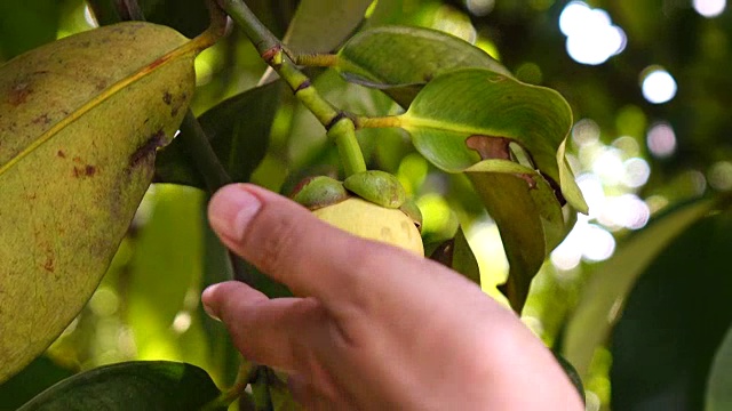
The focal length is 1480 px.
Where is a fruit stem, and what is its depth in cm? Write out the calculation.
Pixel: (348, 146)
Endpoints: (340, 119), (356, 172)
Apparent size = √((356 - 340)² + (172 - 119)²) = 55 px
Physical size ≈ 2.2 cm
Distance from the camera = focal length × physical size / apparent size = 1480 × 2.2 / 55 = 59.2 cm
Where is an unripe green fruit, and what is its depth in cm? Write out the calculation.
Pixel: (373, 223)
Endpoints: (312, 211), (421, 239)
Apparent size = √((421 - 312)² + (239 - 211)²) = 113 px
Physical size ≈ 4.1 cm
Distance from the camera = focal length × physical size / apparent size = 1480 × 4.1 / 113 = 53.7 cm
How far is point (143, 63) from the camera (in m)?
0.59
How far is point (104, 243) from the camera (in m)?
0.57
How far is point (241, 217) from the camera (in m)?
0.50
